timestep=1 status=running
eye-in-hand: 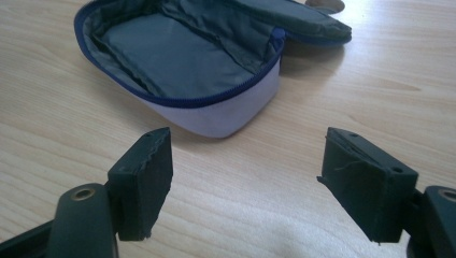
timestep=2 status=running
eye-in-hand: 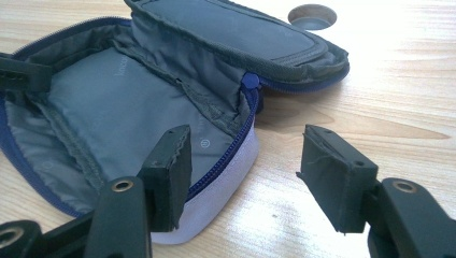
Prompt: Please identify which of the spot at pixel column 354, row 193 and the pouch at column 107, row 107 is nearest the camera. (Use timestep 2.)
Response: the spot at pixel column 354, row 193

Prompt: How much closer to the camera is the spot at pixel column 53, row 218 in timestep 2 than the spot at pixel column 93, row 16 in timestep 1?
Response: 3.7 in

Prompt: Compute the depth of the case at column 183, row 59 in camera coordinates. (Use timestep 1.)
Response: 9.5 in

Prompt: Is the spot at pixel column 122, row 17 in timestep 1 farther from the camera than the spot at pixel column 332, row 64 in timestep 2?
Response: yes

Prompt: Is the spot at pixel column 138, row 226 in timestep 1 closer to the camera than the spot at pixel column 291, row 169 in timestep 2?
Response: yes

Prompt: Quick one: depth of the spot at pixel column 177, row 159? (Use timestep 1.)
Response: 7.2 in

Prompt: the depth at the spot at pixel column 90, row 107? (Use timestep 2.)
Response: 7.8 in

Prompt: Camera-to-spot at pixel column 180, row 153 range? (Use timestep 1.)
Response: 7.3 in

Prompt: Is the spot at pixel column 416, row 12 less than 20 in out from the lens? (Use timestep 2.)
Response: yes

